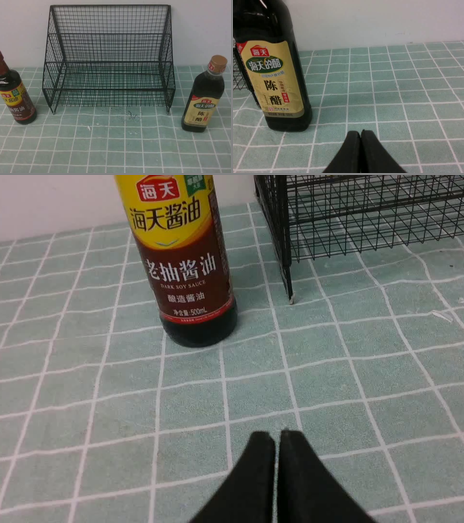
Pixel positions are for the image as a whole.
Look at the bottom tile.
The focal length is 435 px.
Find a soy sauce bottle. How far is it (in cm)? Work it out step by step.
Pixel: (183, 271)
Opposite edges: (143, 264), (225, 249)
Apparent size = √((225 - 143)² + (264 - 249)²) = 83 px
Actual size ≈ 5.7 cm
Depth = focal length × actual size / apparent size = 435 × 5.7 / 83 = 29.9 cm
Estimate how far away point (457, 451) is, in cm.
25.9
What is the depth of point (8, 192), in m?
0.488
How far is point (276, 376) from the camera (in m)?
0.316
